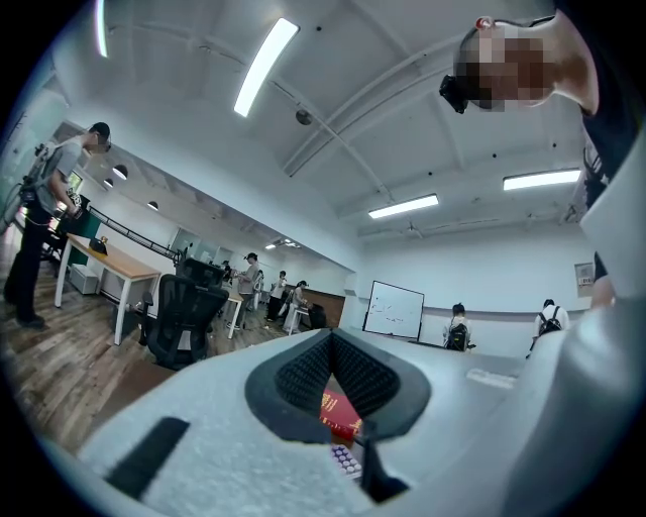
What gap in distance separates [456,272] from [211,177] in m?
4.836

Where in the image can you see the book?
[341, 414]

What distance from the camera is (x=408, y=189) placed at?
2480 mm

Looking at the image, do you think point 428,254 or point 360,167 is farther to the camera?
point 428,254

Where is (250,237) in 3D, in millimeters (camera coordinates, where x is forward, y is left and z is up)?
(5021, 2674, 649)

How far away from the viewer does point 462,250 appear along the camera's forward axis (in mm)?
2478

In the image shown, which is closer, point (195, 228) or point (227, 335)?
point (227, 335)

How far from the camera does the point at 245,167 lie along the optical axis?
243.1 centimetres

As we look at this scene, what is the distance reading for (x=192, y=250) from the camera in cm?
415.3

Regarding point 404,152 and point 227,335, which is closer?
point 404,152

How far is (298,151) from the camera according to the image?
2.378 m

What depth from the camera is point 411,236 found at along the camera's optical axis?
3.461 metres

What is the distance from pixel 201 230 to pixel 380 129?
5459 millimetres

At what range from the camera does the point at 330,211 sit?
12.229 ft

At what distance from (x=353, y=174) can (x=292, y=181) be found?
51.95 inches

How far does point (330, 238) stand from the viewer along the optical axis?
3.673 meters

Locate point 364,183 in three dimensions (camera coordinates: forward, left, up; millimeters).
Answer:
(2792, -754, 1443)

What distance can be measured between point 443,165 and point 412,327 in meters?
2.871
